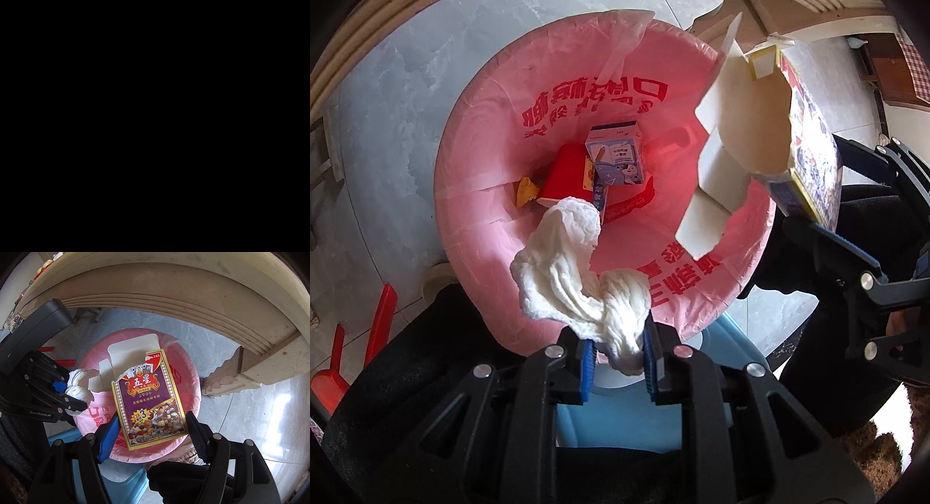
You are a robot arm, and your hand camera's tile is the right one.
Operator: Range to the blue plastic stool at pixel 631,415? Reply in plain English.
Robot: It's about 24.4cm away.
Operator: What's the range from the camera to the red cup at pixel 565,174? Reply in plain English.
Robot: Roughly 29.4cm.
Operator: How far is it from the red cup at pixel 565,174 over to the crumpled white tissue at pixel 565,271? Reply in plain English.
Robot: Straight line: 23.4cm.
